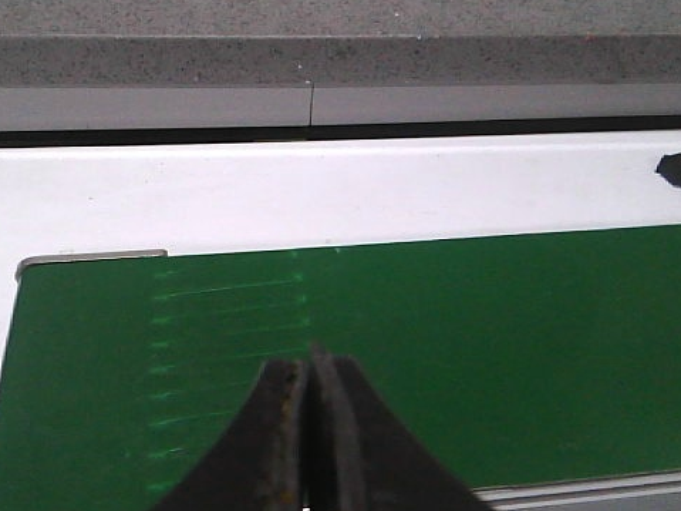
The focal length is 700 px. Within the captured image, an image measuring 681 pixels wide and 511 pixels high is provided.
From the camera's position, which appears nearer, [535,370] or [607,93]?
[535,370]

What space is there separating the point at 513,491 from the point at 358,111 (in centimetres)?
34.7

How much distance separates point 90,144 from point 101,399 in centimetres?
29.0

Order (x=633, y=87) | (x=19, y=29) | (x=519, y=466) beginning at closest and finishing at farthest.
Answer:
(x=519, y=466)
(x=19, y=29)
(x=633, y=87)

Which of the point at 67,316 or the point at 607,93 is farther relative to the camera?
the point at 607,93

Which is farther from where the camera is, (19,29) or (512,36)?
(512,36)

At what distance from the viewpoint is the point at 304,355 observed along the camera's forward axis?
13.56 inches

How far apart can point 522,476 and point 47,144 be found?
430 millimetres

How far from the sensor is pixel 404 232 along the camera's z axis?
509 mm

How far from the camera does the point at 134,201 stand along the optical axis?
50.8cm

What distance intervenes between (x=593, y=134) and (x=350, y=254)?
1.033 ft

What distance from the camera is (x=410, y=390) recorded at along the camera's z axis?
0.336 meters

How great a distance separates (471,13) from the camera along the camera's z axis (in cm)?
54.0

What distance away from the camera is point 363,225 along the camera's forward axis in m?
0.510

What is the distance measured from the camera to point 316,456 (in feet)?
0.365

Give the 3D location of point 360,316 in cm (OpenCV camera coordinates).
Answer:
(1.0, 3.2, 36.5)

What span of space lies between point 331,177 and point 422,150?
3.34 inches

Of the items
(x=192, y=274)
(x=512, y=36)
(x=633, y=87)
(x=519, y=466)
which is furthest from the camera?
(x=633, y=87)

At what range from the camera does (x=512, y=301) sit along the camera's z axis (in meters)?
0.380

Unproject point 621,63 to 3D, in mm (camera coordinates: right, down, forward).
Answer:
(217, -148, 553)

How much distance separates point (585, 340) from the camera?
1.199ft

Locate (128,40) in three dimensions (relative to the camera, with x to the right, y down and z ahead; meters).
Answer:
(-0.149, -0.151, 0.483)

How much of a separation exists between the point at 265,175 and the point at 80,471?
0.294m
